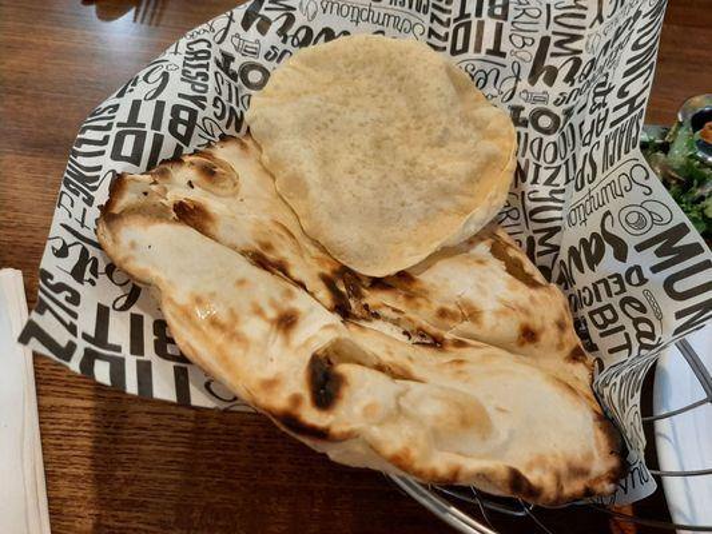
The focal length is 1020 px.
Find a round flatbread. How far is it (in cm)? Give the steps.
Location: (384, 150)
Edges: (261, 91), (501, 206)
Size in pixels = sqrt((501 - 261)^2 + (206 - 91)^2) = 266 px
Real size: about 15.6 cm
Depth = focal length * real size / size in pixels = 1020 * 15.6 / 266 = 59.8 cm
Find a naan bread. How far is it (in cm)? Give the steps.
Location: (366, 338)
Edges: (106, 206), (619, 466)
Size in pixels = sqrt((619 - 106)^2 + (466 - 206)^2) = 575 px
Real size: about 26.9 cm
Depth = focal length * real size / size in pixels = 1020 * 26.9 / 575 = 47.7 cm
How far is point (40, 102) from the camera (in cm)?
68.8
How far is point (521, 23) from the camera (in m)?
0.67
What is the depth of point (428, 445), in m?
0.44
